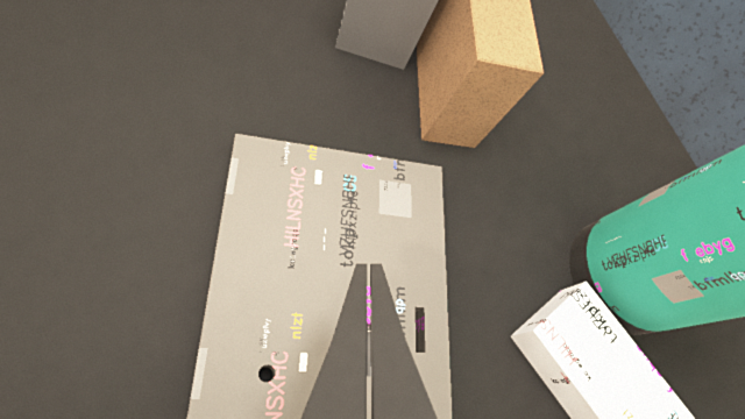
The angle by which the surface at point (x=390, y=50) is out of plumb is 0 deg.
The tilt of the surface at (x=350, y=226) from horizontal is 0 deg.
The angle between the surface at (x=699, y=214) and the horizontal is 90 deg.
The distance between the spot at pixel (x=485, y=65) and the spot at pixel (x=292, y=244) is 12 cm.
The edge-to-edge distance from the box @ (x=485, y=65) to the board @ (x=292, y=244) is 2 cm.
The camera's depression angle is 62 deg.
